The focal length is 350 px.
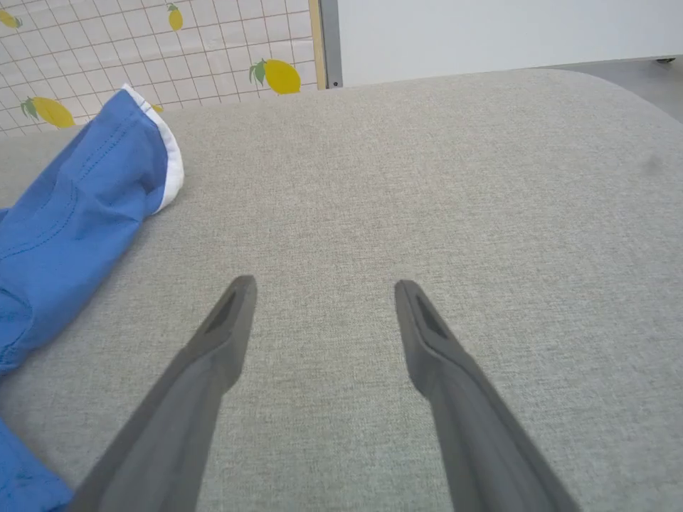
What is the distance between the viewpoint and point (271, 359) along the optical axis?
16.7 cm

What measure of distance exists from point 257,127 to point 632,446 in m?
0.328

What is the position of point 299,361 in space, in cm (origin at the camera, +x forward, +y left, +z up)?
(16.6, 1.9, -5.0)

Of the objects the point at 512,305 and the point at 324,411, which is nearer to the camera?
the point at 324,411

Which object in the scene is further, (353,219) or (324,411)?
(353,219)

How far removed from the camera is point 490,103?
33.2cm

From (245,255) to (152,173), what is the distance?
91mm

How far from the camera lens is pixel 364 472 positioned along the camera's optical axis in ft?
0.454

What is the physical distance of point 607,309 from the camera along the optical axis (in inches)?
7.04

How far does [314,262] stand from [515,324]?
0.348 feet

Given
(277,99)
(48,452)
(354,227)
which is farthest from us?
(277,99)

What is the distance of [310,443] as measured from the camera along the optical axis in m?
0.145

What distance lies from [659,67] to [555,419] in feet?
5.218

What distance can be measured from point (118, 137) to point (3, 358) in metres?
0.140

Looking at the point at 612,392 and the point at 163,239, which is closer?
the point at 612,392

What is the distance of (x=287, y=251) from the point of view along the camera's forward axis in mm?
210

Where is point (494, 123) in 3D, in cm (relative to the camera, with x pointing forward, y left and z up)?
(30.3, -12.8, 11.0)

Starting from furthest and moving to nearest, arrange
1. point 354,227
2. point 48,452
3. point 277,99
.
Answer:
point 277,99, point 354,227, point 48,452

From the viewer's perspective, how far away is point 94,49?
0.721 metres

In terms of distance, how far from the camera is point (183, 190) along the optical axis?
25.8cm

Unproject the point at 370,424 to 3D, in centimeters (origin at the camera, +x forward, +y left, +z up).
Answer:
(14.8, -1.2, -7.0)

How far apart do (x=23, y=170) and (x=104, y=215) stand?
19.7 cm

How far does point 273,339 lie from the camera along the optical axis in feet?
0.567
